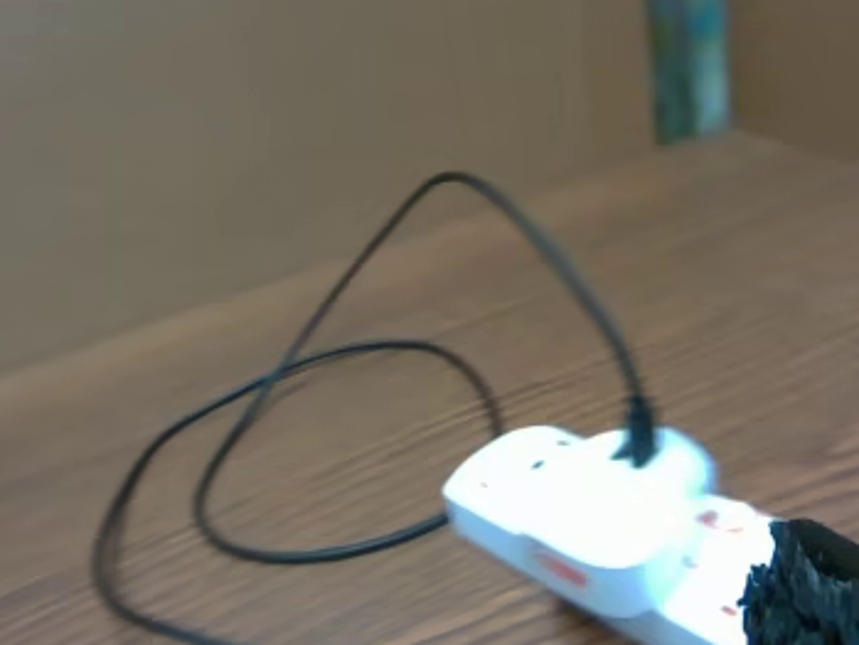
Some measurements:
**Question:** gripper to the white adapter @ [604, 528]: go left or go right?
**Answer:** right

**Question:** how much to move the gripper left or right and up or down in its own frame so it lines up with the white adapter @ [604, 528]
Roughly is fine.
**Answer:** right: 8 centimeters, down: 13 centimeters

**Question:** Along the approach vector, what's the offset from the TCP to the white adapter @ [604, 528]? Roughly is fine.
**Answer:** 14 centimeters

